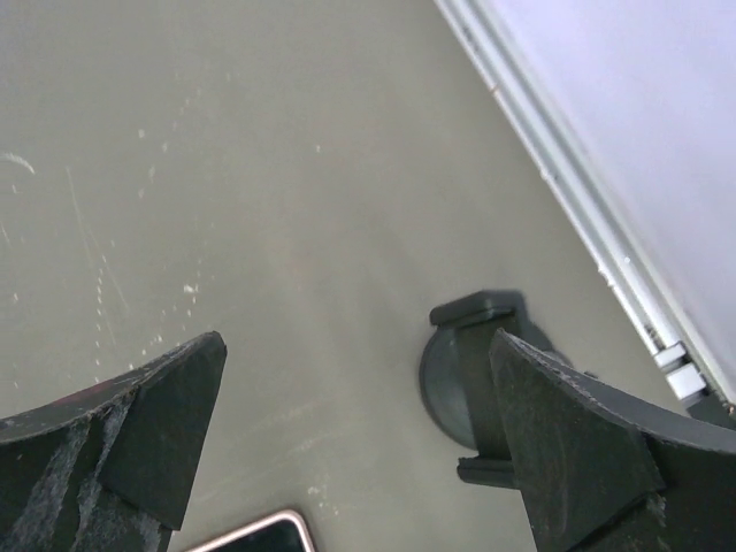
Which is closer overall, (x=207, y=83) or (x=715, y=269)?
(x=715, y=269)

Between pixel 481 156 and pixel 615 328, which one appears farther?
pixel 481 156

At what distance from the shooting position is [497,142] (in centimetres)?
40.8

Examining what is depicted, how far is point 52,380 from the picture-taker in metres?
0.38

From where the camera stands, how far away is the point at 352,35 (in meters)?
0.44

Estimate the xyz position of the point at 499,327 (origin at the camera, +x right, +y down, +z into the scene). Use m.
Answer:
(0.050, 0.018, 0.172)

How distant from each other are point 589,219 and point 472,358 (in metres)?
0.27

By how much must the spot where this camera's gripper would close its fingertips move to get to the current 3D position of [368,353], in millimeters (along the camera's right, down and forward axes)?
(4, 41, 224)

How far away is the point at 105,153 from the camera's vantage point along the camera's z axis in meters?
0.42

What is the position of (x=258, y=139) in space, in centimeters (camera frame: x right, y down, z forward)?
(-10.2, -13.1, 41.9)

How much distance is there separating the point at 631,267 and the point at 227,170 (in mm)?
369

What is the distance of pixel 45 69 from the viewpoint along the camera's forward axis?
1.469ft

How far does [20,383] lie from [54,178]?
189mm

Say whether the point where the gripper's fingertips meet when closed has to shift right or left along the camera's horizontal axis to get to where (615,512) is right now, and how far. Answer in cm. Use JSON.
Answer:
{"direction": "right", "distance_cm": 4.7}

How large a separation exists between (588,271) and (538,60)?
204 millimetres

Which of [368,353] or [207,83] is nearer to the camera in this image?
[368,353]

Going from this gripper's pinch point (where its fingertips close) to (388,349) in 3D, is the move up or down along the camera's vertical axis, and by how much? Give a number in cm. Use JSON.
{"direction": "down", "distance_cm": 3.7}

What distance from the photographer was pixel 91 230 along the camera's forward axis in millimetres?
408

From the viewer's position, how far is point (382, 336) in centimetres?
37.5

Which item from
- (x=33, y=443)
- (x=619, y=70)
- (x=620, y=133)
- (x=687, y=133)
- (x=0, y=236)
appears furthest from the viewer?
(x=0, y=236)

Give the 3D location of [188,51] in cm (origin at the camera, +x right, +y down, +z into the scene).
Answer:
(-17.9, -22.8, 44.4)

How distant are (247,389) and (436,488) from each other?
0.17m

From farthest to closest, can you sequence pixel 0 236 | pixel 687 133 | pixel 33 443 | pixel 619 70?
pixel 0 236, pixel 619 70, pixel 687 133, pixel 33 443

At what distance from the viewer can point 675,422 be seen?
7.9cm

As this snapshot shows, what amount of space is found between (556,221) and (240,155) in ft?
0.95

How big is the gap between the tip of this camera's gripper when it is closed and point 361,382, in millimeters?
228

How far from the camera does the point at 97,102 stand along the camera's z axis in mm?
437
